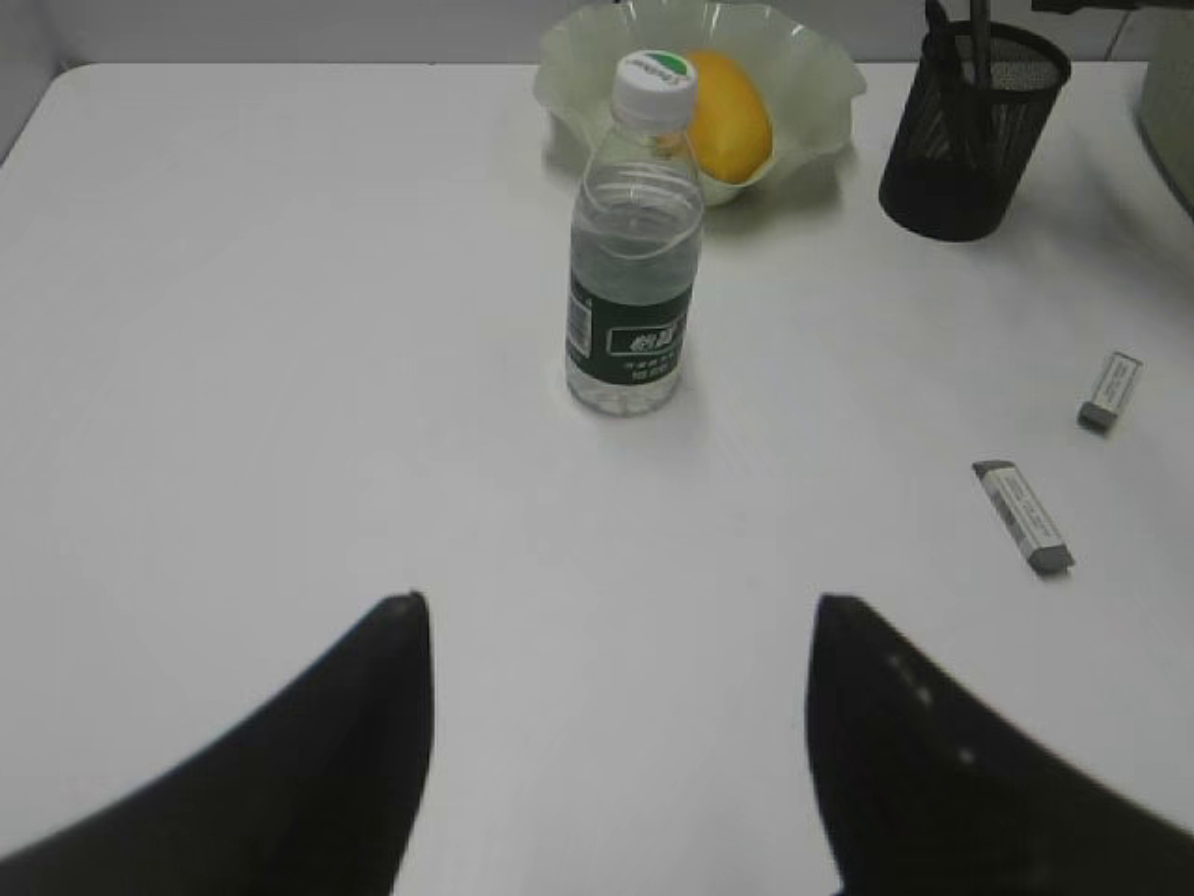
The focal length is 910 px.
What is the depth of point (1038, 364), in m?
0.50
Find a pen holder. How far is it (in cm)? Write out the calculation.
Location: (969, 120)
Endpoints: (904, 106), (1038, 139)
Size in the image = sqrt((1038 - 904)**2 + (139 - 106)**2) = 138 px
Real size ~ 7.6 cm
Depth = focal length * real size / size in the image = 910 * 7.6 / 138 = 50.1 cm
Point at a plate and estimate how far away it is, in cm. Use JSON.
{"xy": [823, 84], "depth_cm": 60.2}
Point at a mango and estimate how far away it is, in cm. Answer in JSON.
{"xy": [728, 112], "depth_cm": 55.6}
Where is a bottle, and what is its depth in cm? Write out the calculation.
Location: (637, 279)
Endpoints: (572, 228), (700, 239)
Size in the image = sqrt((700 - 572)**2 + (239 - 228)**2) = 128 px
Real size ~ 5.5 cm
Depth = focal length * real size / size in the image = 910 * 5.5 / 128 = 39.1 cm
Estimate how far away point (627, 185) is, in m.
0.37
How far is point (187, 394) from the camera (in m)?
0.45
